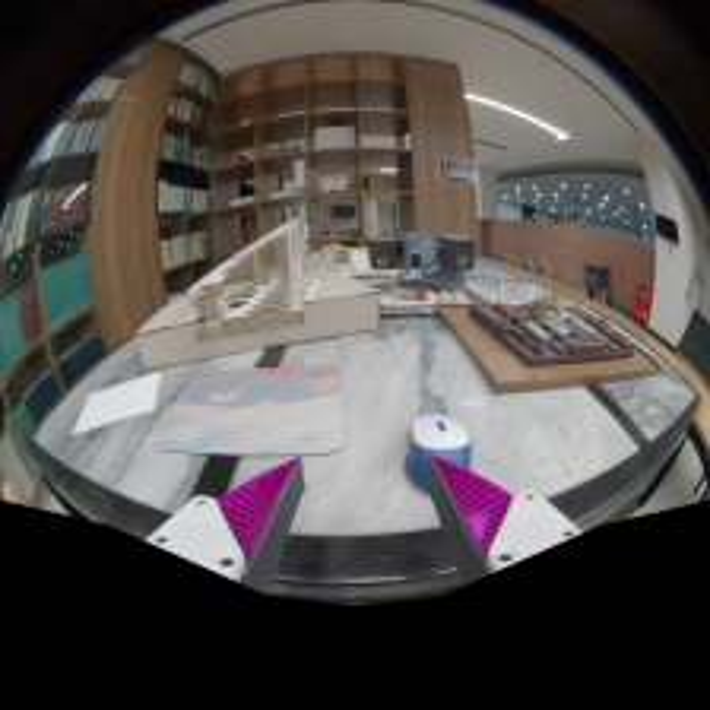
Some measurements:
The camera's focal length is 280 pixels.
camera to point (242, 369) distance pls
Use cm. Roughly 46.7 cm from the viewpoint.
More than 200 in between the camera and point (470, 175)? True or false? false
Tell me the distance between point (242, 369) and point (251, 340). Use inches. Roughly 3.4 in.
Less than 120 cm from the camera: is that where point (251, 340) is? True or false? true
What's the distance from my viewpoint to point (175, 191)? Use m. I'd say 1.784 m.
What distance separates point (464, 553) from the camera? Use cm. Approximately 7.6 cm.
